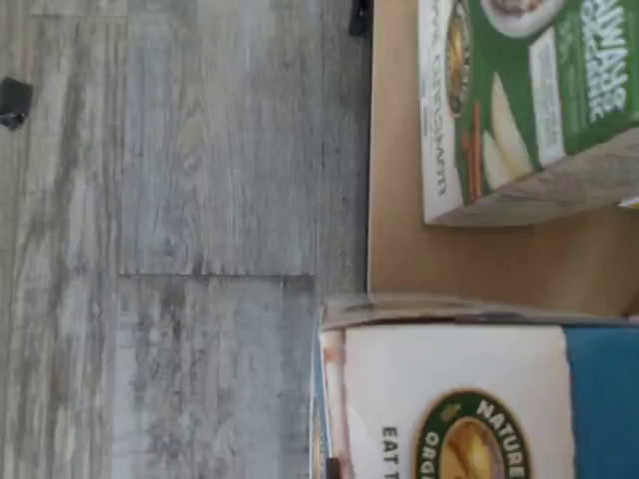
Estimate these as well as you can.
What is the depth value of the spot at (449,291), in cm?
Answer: Roughly 33.3 centimeters.
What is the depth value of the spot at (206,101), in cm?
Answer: Roughly 41.9 centimeters.
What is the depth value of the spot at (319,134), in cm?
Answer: Roughly 42.1 centimeters.
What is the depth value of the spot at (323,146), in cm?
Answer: Roughly 42.0 centimeters.
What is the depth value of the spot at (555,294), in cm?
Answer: Roughly 33.6 centimeters.
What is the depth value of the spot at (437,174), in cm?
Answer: Roughly 29.6 centimeters.
